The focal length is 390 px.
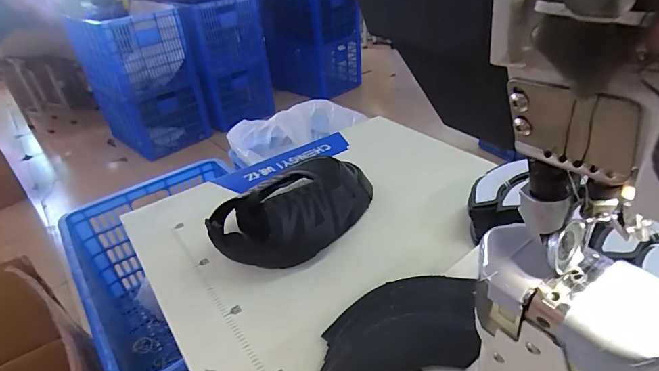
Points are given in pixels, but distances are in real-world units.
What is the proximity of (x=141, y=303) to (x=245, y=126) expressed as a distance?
0.56 meters

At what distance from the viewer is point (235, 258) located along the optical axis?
1.480 feet

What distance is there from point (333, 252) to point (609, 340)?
0.35 meters

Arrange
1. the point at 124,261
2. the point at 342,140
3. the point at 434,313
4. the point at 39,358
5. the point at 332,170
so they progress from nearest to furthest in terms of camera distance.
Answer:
the point at 434,313, the point at 332,170, the point at 342,140, the point at 39,358, the point at 124,261

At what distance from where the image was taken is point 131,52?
2.06 m

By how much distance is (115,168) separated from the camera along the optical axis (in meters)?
2.47

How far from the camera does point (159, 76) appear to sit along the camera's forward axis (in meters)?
2.32

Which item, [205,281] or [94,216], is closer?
[205,281]

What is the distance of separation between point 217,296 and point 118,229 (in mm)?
692

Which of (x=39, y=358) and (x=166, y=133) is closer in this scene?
(x=39, y=358)

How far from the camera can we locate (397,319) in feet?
1.18

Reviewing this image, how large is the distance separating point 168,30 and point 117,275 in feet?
5.40

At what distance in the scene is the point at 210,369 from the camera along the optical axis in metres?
0.37

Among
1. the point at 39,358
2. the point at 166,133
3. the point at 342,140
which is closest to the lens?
the point at 342,140

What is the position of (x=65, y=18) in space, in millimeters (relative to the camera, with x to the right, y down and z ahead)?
(-1471, -930, 2197)

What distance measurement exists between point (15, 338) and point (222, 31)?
77.18 inches

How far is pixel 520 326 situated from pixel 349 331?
20.1 centimetres

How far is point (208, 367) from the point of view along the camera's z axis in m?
0.38

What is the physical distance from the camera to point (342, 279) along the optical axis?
457mm

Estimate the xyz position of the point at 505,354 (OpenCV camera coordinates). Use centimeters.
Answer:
(10.7, 10.3, 23.7)

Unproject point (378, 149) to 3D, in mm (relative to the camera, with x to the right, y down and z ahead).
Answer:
(114, -84, 911)

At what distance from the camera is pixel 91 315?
0.66m

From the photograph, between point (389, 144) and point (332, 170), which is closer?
point (332, 170)
